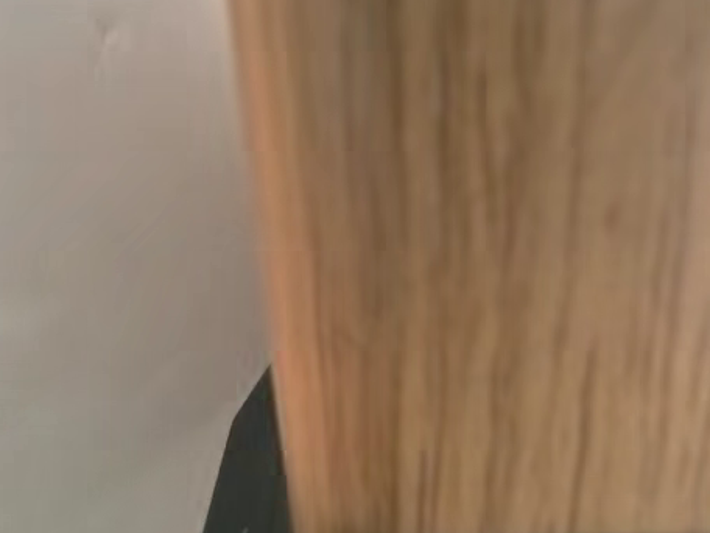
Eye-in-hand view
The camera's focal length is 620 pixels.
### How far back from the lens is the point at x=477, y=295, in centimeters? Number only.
5.4

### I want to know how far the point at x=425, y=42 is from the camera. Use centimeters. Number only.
4.7

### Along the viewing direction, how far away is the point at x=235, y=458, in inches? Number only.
2.7

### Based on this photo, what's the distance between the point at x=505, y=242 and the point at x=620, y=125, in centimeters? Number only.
1.3

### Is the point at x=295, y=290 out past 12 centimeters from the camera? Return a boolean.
false

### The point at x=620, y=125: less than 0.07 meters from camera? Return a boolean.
true

